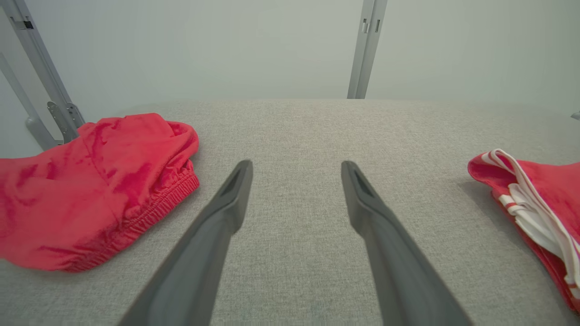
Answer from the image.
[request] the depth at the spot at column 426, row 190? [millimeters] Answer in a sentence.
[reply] In this image, the depth of the spot at column 426, row 190 is roughly 243 mm.
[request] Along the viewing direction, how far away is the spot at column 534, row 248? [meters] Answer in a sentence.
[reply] The spot at column 534, row 248 is at a depth of 0.188 m.
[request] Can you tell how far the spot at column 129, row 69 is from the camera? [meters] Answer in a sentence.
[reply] Seen from the camera, the spot at column 129, row 69 lies at a depth of 0.653 m.
